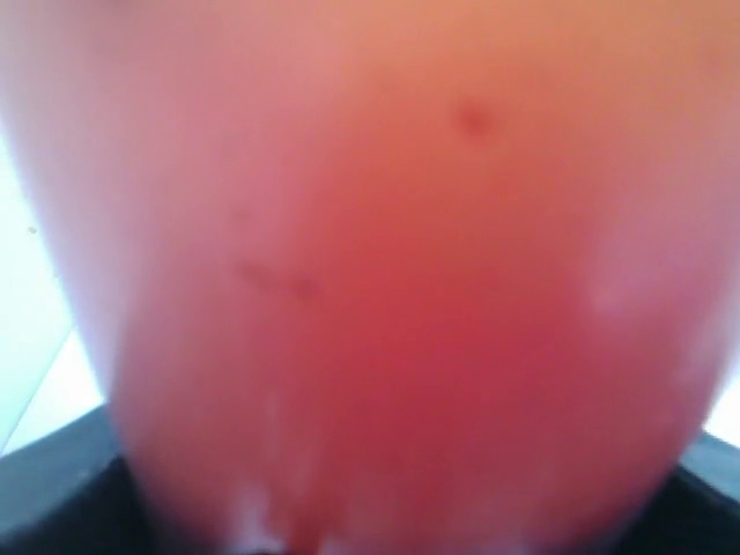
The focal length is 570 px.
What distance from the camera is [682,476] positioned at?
7.4 centimetres

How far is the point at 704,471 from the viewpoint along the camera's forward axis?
74 millimetres

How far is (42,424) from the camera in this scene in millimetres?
365

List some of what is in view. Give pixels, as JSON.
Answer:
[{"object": "bottle wall", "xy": [382, 290]}]

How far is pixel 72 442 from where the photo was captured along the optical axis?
0.079m
